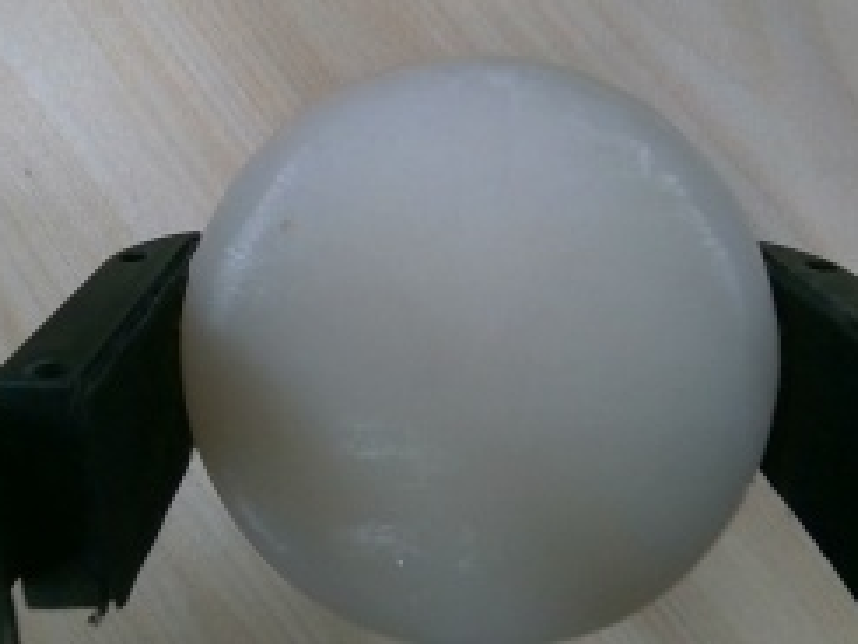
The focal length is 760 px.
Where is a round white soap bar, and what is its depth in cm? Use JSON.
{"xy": [478, 320], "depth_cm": 7.5}
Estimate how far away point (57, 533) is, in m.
0.068
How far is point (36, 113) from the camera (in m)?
0.172
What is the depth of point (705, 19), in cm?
16.4
